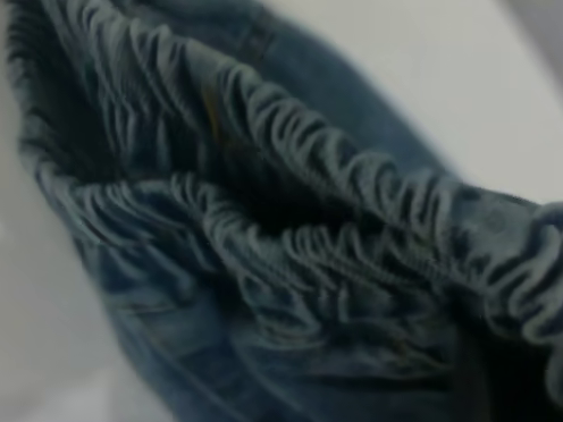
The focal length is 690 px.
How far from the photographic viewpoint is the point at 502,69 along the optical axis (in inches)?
15.50

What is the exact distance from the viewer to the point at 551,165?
1.355ft

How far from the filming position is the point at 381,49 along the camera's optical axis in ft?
1.111

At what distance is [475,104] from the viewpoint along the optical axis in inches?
14.92

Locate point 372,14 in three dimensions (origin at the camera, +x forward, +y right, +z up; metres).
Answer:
(0.337, 0.044, 0.095)

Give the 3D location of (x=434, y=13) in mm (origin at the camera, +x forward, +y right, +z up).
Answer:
(366, 79, 103)

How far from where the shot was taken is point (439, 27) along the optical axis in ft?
1.208

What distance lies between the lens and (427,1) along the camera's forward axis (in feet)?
1.194

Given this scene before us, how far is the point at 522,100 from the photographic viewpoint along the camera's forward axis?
402mm

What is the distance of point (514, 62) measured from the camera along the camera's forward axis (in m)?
0.400

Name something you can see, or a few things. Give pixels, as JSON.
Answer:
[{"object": "gathered waistband", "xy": [275, 151]}]
